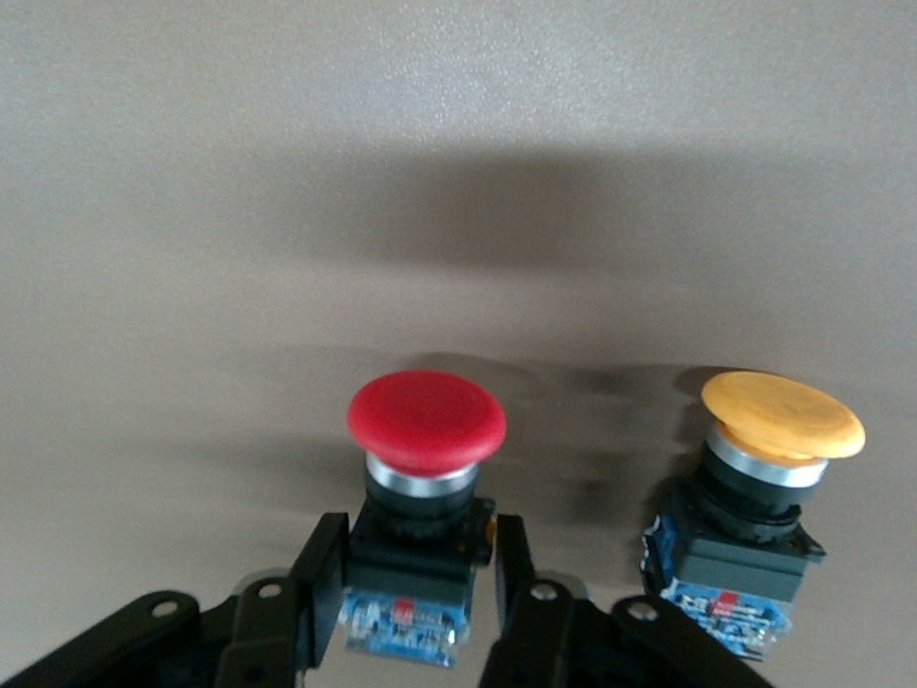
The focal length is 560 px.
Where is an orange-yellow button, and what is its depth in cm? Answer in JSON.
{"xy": [788, 422], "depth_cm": 13.9}
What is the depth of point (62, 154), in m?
0.17
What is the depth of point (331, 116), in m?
0.15
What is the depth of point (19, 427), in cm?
20.1
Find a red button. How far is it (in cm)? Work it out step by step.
Location: (427, 423)
Endpoints: (348, 423), (505, 423)
Apparent size = 505 - 348 = 157 px
Real size ≈ 3.8 cm
Depth = focal length * real size / apparent size = 560 * 3.8 / 157 = 13.6 cm
